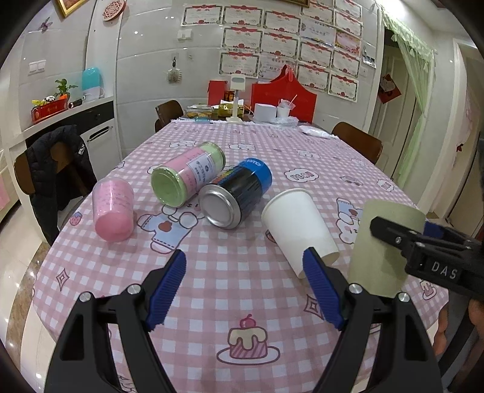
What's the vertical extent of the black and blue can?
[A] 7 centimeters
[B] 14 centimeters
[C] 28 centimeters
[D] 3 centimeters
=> A
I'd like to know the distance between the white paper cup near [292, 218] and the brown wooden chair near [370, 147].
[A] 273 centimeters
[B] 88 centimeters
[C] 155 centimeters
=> B
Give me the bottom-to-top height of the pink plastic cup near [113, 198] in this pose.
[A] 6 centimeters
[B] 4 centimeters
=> A
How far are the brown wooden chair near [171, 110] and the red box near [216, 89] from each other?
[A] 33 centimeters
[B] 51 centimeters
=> A
